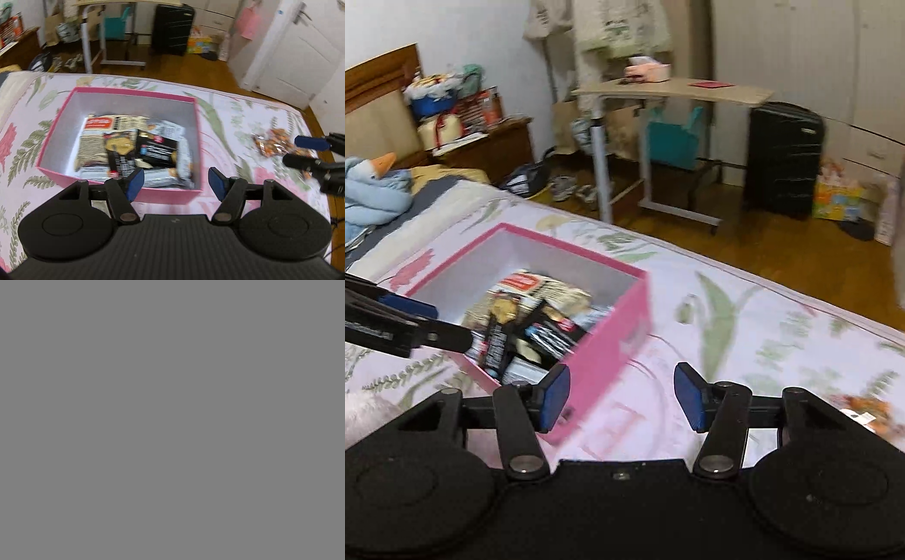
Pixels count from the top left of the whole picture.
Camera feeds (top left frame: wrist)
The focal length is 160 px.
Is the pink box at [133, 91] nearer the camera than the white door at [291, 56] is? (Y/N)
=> Y
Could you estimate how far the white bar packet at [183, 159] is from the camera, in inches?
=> ~13.1 inches
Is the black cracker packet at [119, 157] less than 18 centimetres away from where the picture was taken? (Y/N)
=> N
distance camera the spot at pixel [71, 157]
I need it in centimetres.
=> ~31.7 centimetres
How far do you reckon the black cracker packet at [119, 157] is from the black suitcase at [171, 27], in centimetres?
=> ~138.2 centimetres
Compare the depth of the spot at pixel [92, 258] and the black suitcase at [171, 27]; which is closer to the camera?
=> the spot at pixel [92, 258]
